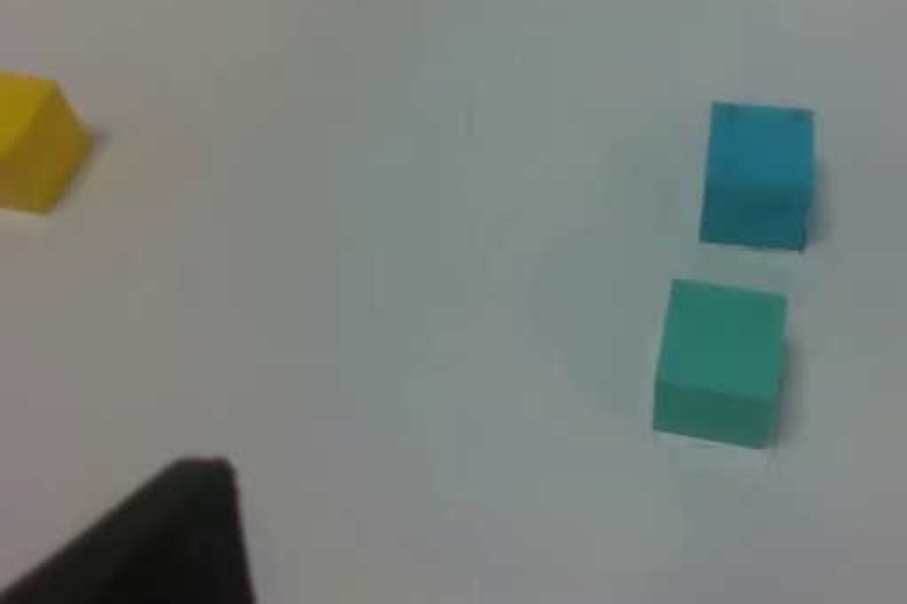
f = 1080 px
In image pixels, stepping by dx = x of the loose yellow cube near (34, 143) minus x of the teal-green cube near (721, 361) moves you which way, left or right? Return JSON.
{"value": "left"}
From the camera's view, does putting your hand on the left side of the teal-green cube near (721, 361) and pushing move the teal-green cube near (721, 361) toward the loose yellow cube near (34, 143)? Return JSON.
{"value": "no"}
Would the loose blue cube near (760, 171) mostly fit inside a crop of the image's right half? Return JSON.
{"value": "yes"}
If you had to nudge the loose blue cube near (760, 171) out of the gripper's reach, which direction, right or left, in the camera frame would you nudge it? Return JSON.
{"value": "right"}
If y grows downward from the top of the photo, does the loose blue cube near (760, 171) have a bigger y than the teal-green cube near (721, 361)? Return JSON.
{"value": "no"}
